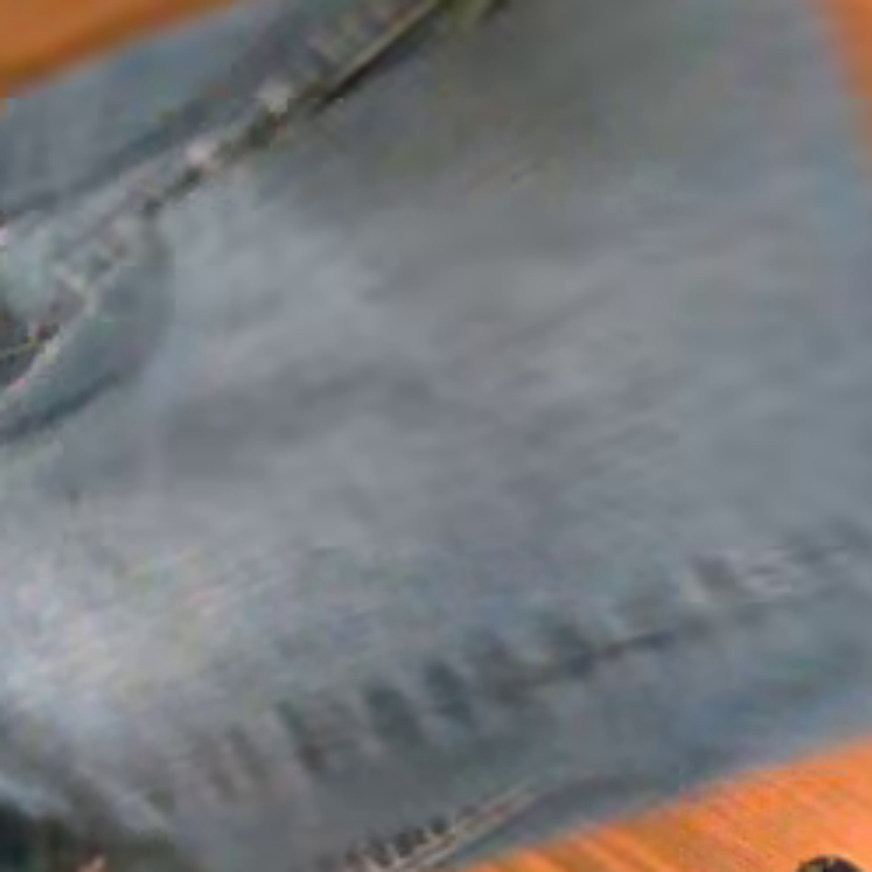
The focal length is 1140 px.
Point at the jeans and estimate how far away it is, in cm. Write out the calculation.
Position in the image: (383, 432)
Opposite edges: (233, 3), (494, 854)
Size in pixels = √((494 - 233)² + (854 - 3)²) = 890 px
True size ≈ 25.9 cm
Distance from the camera = focal length · true size / size in pixels = 1140 · 25.9 / 890 = 33.2 cm
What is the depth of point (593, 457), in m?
0.299
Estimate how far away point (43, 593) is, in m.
0.329
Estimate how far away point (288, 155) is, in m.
0.320
